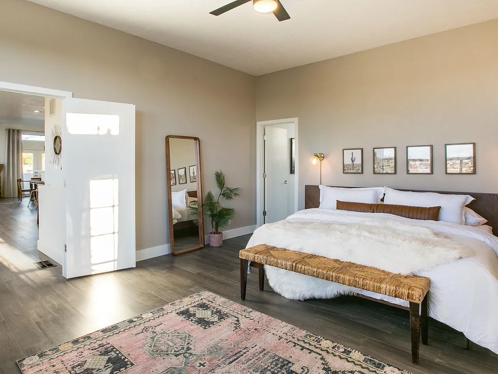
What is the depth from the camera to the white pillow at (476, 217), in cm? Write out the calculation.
Edge pixels: (464, 207), (487, 222)
Physical size across the view ≈ 30.9 cm
Apparent size = sqrt((487 - 464)^2 + (222 - 207)^2) = 27 px
Focal length ≈ 320 px
Depth = focal length * physical size / apparent size = 320 * 30.9 / 27 = 366.2 cm
